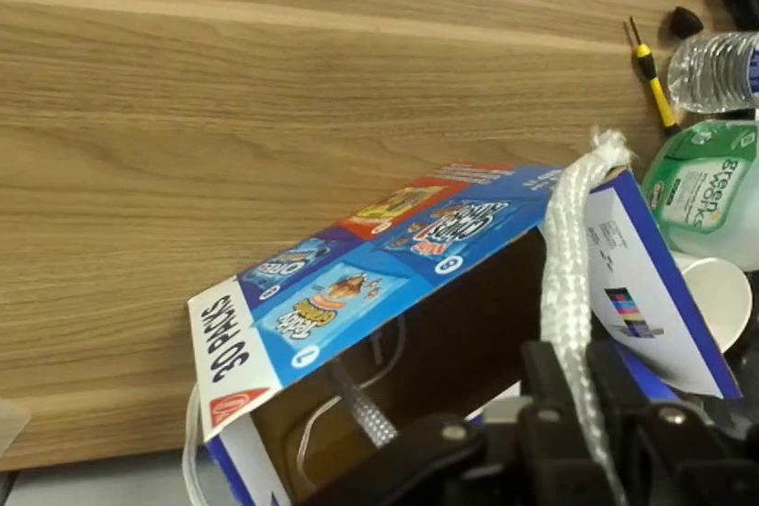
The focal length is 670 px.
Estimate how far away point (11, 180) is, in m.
0.431
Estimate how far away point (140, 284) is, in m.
0.475
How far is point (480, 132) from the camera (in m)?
0.533
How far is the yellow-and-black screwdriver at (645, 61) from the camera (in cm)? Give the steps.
Physical span ≈ 10.3 cm
Edge pixels: (628, 20), (675, 134)
Span in pixels = √((675 − 628)² + (134 − 20)²) = 123 px
Depth = focal length × physical span / span in pixels = 670 × 10.3 / 123 = 56.1 cm
